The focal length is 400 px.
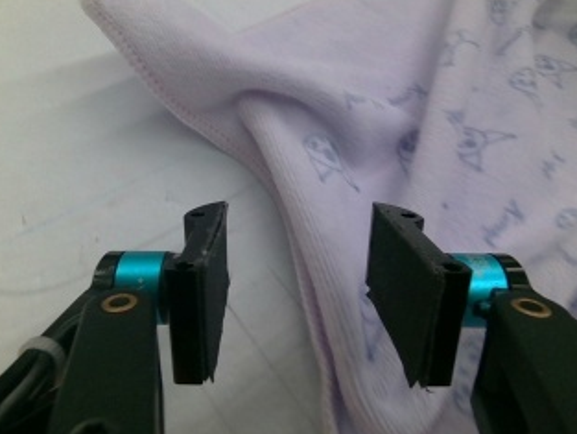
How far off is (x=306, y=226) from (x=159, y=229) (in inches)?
2.06

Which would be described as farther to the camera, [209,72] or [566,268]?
[566,268]

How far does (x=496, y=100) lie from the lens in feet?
0.65

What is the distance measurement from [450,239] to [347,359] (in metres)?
0.07

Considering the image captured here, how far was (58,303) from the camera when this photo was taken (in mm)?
115

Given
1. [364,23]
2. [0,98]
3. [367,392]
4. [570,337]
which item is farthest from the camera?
[364,23]

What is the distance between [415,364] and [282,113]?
96 millimetres

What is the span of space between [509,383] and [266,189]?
0.10 metres

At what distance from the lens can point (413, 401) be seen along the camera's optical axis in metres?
0.10

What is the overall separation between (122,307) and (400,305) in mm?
57

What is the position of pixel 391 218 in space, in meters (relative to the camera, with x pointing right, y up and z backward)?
(0.024, 0.000, -0.095)

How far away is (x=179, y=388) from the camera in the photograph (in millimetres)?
110

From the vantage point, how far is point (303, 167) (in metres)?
0.13

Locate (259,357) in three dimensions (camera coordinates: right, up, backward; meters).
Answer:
(-0.009, -0.042, -0.120)

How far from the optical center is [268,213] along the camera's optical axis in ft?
0.48

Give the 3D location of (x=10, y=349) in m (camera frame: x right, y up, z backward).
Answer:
(-0.077, -0.037, -0.105)

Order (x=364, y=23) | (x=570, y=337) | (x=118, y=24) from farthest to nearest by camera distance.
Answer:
1. (x=364, y=23)
2. (x=118, y=24)
3. (x=570, y=337)

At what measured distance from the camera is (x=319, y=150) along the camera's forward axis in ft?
0.48

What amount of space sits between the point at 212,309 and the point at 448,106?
0.496ft

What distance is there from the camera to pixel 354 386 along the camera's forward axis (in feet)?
0.31

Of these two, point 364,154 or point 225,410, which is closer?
point 225,410

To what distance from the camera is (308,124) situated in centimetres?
15.0

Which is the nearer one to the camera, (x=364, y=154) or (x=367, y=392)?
(x=367, y=392)
